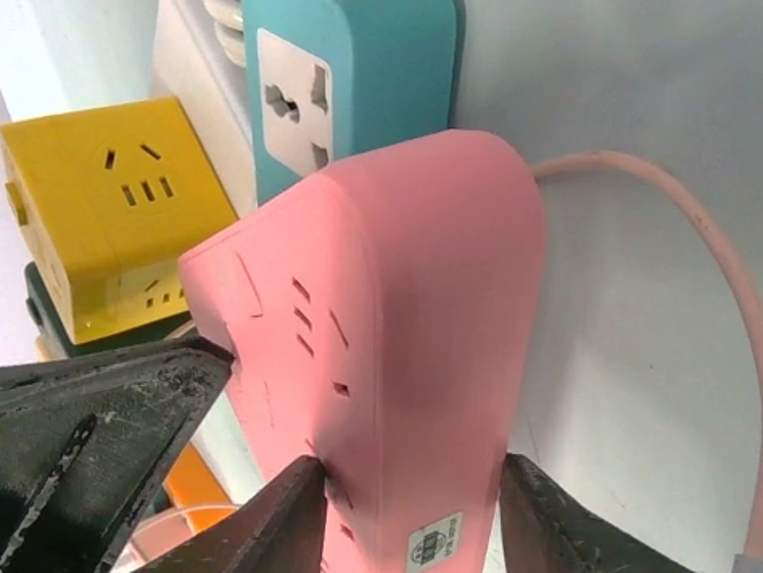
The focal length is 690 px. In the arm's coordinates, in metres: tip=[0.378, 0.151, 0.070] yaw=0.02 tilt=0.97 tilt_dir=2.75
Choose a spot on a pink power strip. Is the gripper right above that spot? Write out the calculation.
Pink power strip: at (364, 288)
Spot straight below the gripper: (585, 389)
Offset right in the picture ≈ 0.018 m (measured in the arm's xy plane; from this camera angle, the point appears left of the landing spot)
Offset up in the picture ≈ 0.053 m
Picture right, in the arm's axes = (cos(yaw), sin(yaw)) = (cos(0.02), sin(0.02)) = (1.000, 0.020)
Picture up, in the arm's axes = (-sin(yaw), cos(yaw)) = (-0.020, 1.000)
Move = offset right × picture right + offset up × picture up = 0.018 × (1.000, 0.020) + 0.053 × (-0.020, 1.000) = (0.017, 0.053) m
Goal = tip + move = (0.378, 0.151) + (0.017, 0.053) = (0.395, 0.204) m
Length of the move = √(0.017² + 0.053²) = 0.056 m
Lined up (within 0.02 m)? 0.056 ≥ 0.02, so no
